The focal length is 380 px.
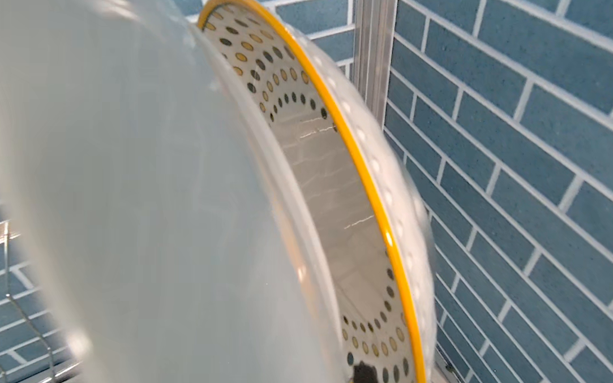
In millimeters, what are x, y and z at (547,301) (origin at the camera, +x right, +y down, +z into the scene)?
(218, 92, 342)

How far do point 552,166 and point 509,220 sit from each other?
76mm

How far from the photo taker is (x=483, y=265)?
16.12 inches

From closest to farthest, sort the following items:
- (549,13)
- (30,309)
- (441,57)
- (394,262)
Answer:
(394,262), (549,13), (441,57), (30,309)

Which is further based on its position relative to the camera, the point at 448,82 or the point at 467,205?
the point at 467,205

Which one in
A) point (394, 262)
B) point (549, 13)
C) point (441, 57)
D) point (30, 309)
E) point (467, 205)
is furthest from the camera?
point (30, 309)

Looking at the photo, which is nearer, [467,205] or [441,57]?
[441,57]

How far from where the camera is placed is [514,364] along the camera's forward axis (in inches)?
16.39

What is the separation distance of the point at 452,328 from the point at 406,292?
1.543ft

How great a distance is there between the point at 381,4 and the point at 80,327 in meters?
0.42

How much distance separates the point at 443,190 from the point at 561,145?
164 mm

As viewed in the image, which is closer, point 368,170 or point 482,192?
point 368,170

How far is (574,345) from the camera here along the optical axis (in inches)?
12.98

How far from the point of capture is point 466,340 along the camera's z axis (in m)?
0.49

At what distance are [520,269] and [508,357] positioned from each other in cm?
12.1

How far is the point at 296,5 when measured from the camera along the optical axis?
388 millimetres

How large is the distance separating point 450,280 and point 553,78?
0.930 feet

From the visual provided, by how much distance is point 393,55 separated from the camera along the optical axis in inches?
17.22

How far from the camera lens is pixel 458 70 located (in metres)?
0.35

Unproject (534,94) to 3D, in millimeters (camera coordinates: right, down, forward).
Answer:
(177, -70, 283)

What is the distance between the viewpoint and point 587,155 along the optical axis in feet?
0.85

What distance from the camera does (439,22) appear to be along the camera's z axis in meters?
0.35

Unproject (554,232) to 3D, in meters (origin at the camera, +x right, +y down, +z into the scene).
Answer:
(0.205, 0.031, 0.308)
